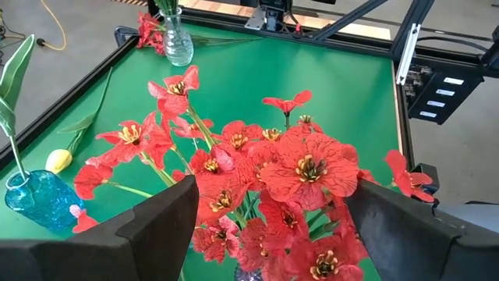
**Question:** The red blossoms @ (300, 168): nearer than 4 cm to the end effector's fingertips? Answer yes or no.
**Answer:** Yes.

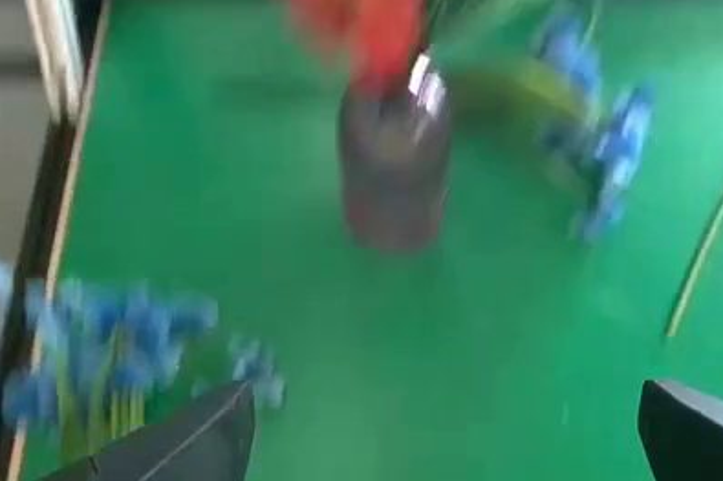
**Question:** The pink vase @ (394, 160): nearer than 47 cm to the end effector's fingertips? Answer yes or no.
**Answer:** Yes.

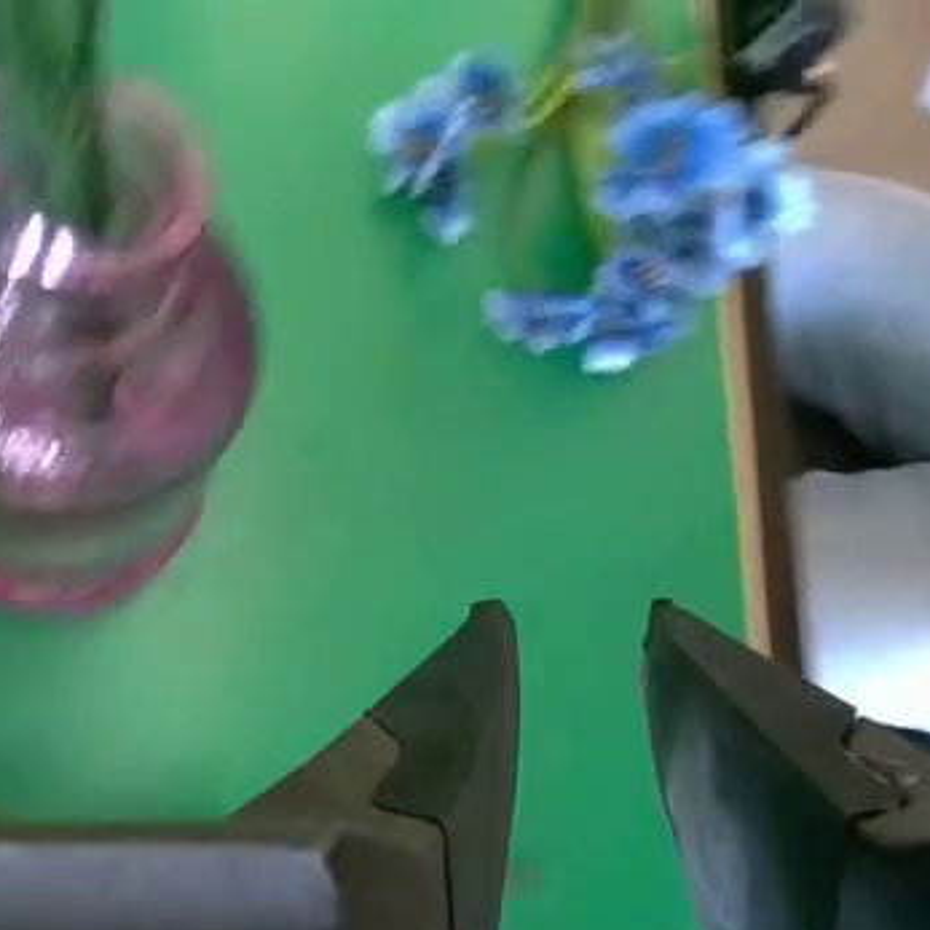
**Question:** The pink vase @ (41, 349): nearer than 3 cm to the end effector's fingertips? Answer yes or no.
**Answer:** No.

